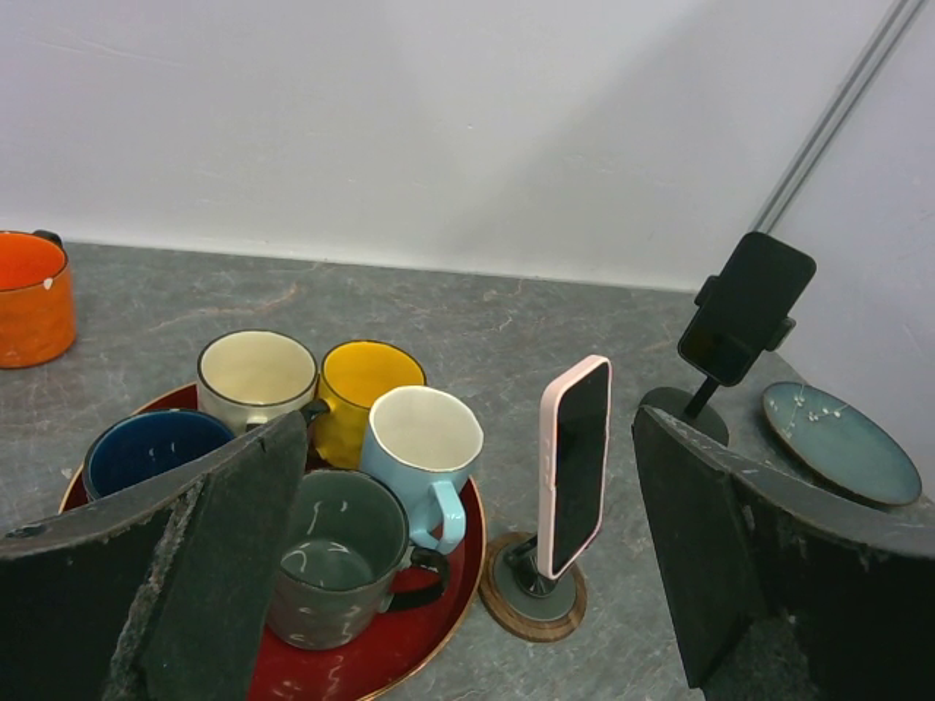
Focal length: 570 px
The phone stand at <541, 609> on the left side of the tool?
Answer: no
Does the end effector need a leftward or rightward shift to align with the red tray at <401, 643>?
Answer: left
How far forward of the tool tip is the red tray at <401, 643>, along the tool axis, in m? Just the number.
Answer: 0.015
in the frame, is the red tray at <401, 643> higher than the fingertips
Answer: no
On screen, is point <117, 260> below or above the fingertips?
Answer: above
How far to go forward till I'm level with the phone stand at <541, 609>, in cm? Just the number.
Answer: 4.7
